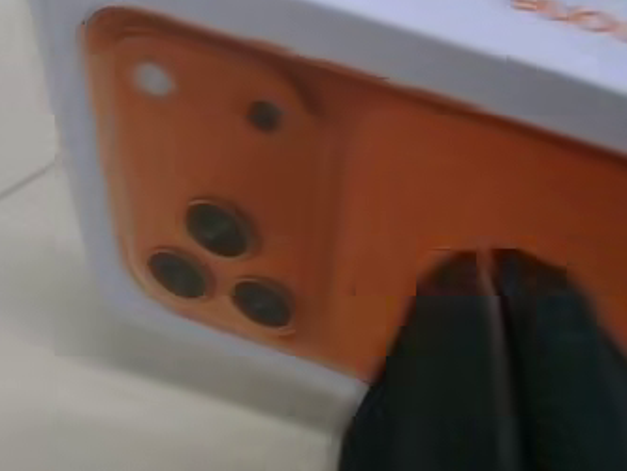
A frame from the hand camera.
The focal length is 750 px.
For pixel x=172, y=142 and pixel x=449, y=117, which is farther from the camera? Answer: pixel x=172, y=142
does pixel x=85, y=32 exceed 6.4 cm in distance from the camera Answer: yes
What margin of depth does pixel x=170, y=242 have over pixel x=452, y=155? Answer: around 4.4 cm
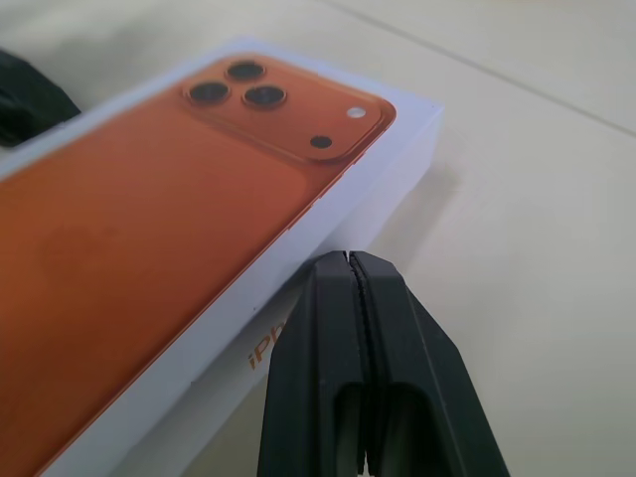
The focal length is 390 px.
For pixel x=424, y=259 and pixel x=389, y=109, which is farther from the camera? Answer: pixel x=424, y=259
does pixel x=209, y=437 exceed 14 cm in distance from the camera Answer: no
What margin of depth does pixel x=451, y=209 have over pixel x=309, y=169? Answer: around 5.2 cm
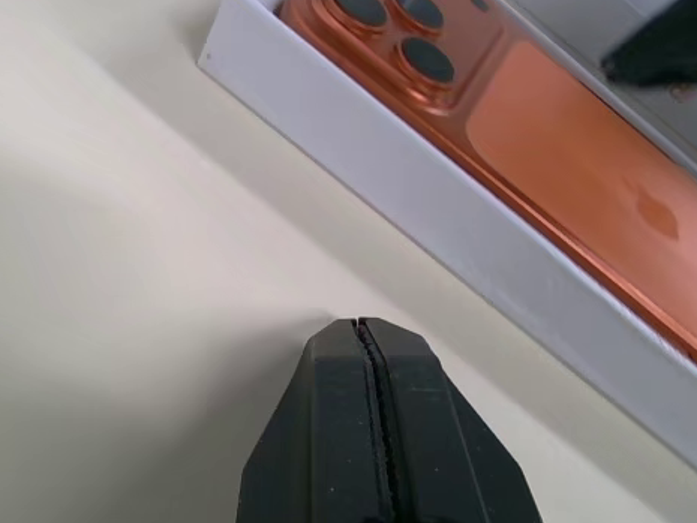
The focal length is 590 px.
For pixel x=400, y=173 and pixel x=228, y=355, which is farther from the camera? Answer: pixel x=400, y=173
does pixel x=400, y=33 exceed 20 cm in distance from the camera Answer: no
